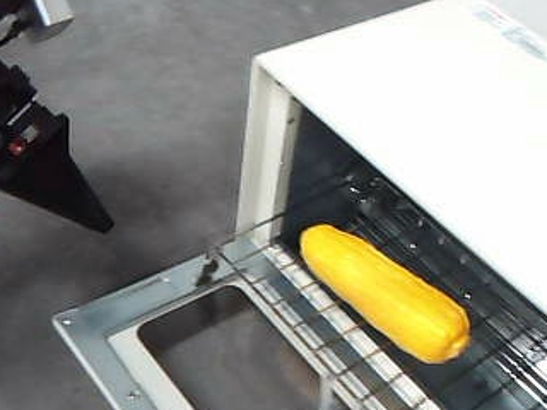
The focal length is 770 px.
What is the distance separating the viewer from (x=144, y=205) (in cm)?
68.4

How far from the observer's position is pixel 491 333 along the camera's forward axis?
0.579 meters

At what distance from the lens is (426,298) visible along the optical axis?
0.483 meters

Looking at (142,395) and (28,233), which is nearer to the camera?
(142,395)

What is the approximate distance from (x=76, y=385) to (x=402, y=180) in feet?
0.910

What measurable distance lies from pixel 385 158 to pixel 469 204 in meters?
0.055

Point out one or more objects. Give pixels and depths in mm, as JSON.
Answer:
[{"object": "table", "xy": [154, 62], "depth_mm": 844}, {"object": "corn", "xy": [385, 291], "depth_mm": 494}]

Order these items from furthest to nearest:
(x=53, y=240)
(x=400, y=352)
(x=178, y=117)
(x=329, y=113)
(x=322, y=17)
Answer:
(x=322, y=17)
(x=178, y=117)
(x=53, y=240)
(x=400, y=352)
(x=329, y=113)

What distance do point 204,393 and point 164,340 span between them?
53 mm

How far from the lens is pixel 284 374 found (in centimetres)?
57.3

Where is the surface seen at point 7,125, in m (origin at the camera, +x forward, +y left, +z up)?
(0.483, 0.159, 0.047)

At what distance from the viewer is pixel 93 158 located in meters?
0.720

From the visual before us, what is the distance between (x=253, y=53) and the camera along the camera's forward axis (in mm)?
883

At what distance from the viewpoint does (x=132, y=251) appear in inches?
25.35

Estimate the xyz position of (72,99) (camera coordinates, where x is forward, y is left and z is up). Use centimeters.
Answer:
(77.7, 19.4, 10.0)

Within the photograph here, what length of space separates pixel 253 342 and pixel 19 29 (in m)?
0.271

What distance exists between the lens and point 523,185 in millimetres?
438

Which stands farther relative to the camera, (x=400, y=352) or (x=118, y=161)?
(x=118, y=161)
